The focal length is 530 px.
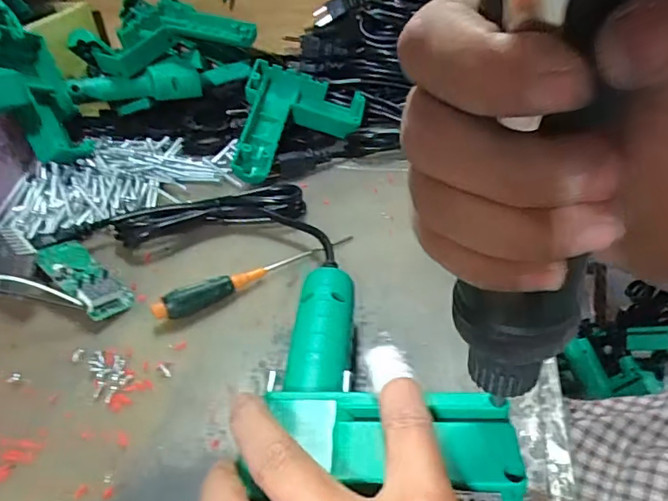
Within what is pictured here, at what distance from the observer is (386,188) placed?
0.47 metres

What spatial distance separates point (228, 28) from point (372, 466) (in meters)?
0.51

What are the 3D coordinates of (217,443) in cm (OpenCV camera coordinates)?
(-5.9, 9.8, 26.9)

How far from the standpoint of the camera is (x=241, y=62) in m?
0.64

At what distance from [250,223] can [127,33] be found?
332mm

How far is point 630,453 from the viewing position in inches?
15.20

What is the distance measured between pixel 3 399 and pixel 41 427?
38mm

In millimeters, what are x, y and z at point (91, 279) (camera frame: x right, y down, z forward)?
(-164, 20, 364)

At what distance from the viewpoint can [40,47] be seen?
510 millimetres

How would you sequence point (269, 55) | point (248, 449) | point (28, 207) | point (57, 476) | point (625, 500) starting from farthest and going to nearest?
point (269, 55) → point (28, 207) → point (625, 500) → point (57, 476) → point (248, 449)

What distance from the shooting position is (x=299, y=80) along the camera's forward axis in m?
0.55

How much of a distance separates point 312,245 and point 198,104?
0.952ft

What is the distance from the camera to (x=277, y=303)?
355mm

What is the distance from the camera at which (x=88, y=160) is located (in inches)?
19.83

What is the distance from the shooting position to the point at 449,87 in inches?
4.75

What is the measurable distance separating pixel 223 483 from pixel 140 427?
113 millimetres

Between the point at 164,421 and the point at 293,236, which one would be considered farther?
the point at 293,236

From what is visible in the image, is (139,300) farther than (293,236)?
No

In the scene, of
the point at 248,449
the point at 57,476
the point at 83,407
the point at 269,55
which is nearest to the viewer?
the point at 248,449

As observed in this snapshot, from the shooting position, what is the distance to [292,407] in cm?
22.4

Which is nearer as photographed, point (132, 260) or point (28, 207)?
point (132, 260)

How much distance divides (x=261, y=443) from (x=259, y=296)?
17.9cm

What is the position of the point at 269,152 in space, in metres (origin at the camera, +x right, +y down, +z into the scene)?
(-0.060, -0.091, 0.493)
